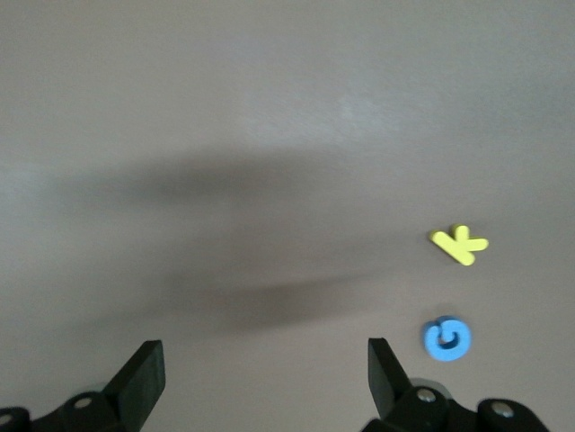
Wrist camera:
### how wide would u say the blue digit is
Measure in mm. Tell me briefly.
roughly 34 mm

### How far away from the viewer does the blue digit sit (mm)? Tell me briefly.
Maybe 242 mm.

